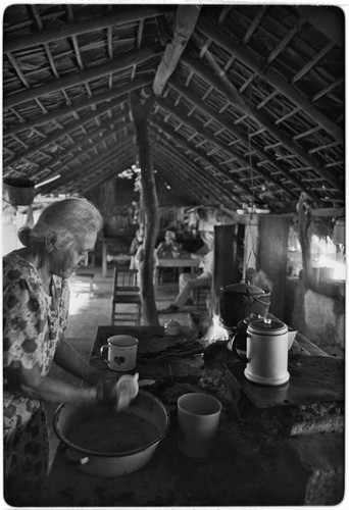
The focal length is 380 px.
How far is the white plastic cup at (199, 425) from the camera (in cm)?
145.0
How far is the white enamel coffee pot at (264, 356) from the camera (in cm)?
163.6
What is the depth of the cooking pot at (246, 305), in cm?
230.5
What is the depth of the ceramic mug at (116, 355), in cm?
215.0
